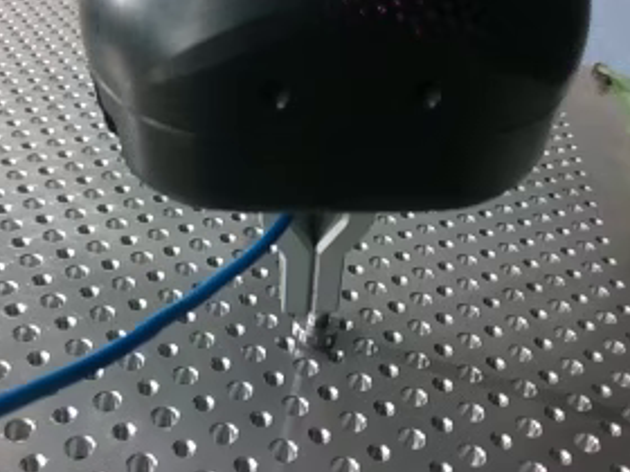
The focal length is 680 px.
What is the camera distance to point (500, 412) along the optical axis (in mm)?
248

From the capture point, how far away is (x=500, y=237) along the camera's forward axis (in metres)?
0.35

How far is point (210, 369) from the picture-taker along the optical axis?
0.24 metres

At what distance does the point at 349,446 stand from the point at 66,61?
0.35 meters

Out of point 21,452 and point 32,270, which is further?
point 32,270

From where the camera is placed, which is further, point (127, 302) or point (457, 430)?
point (127, 302)

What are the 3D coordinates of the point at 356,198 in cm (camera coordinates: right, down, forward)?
(0.5, -0.5, 8.9)

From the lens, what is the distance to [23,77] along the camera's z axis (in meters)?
0.42

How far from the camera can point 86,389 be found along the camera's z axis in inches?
8.68

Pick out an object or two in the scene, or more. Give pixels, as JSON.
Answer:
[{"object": "blue cable", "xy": [113, 347]}]

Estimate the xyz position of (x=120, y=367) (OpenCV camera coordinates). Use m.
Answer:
(-0.068, 0.046, 0.232)

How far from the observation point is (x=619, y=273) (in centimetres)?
34.4

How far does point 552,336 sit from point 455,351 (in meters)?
0.05

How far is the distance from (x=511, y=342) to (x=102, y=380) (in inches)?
6.38

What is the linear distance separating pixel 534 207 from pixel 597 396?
0.477 ft

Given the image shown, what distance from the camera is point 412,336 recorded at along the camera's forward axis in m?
0.28

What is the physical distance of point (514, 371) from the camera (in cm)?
26.8
